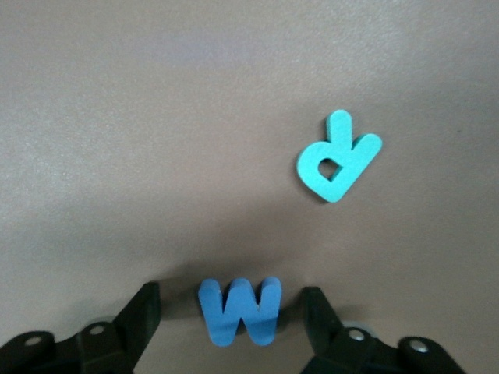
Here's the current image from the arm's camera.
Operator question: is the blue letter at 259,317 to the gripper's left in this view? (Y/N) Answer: N
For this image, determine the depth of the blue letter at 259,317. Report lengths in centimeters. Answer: ~14.0 cm
